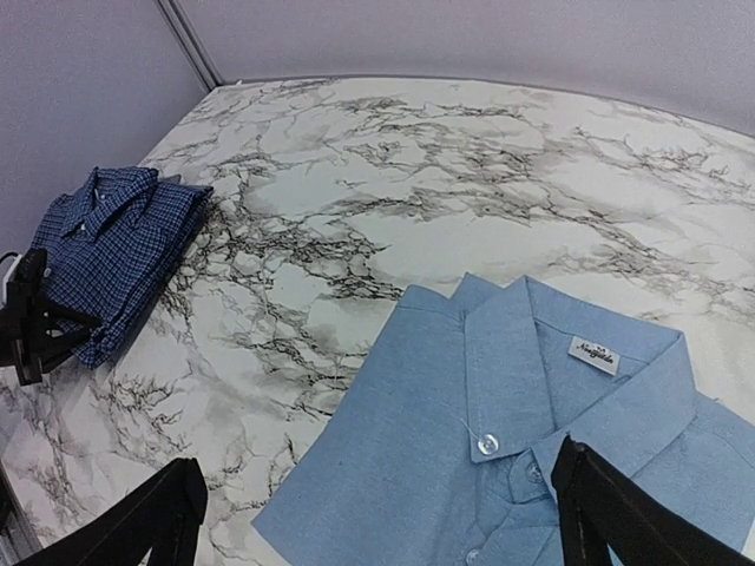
1. With col = 1 - int(2 * x / width), which index would the cloth near [113, 236] get, column 0 or column 1?
column 1
2. When adding a border on one side to centre the cloth near [113, 236], which side gets the border, left or right?
left
